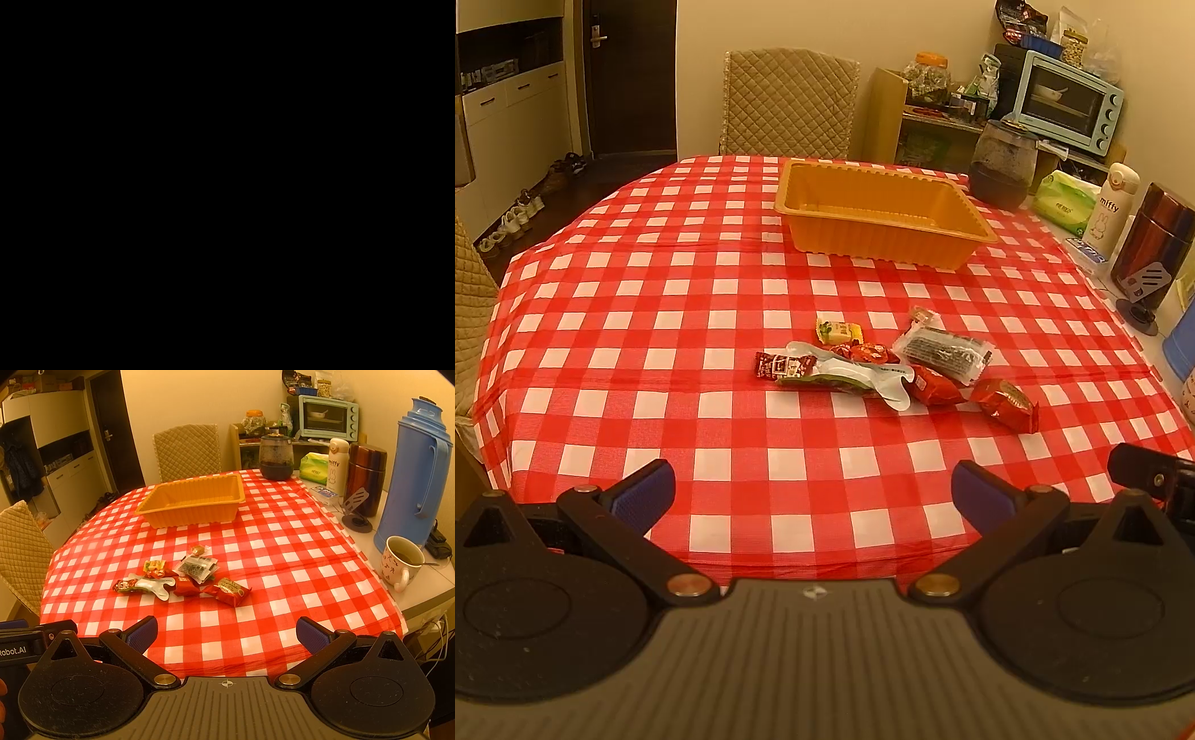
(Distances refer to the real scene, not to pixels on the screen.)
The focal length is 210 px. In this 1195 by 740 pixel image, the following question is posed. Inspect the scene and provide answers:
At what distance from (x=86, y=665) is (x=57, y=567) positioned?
60.4cm

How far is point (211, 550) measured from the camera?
0.441m

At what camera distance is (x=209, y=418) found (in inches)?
49.30

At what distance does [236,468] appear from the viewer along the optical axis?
126.9 cm

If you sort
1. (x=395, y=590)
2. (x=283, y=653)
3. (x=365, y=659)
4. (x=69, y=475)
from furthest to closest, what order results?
(x=69, y=475), (x=395, y=590), (x=283, y=653), (x=365, y=659)

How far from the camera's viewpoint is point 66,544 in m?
0.558

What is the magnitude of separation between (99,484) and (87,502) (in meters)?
0.454

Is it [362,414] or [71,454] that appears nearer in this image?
[362,414]

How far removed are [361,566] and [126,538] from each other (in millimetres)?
554

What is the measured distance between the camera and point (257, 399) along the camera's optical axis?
45.97 inches

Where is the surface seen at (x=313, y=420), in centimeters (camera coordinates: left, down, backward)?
(-55.5, -93.5, -104.1)

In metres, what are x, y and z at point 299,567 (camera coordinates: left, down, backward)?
(-0.132, 0.000, -0.378)

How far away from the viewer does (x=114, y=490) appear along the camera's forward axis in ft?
9.722

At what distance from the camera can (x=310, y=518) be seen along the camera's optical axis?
49.4cm

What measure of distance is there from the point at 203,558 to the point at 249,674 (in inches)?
8.07

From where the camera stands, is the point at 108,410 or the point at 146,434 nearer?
the point at 146,434

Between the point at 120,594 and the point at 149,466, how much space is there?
56.21 inches

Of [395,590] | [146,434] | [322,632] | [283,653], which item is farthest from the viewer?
[146,434]

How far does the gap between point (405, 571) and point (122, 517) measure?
0.750 meters

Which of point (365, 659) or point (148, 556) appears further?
point (148, 556)

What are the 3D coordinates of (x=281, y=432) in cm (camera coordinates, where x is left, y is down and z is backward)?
(-35.0, -85.4, -113.1)

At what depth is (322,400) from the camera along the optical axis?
3.022 ft

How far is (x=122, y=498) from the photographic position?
76.3cm
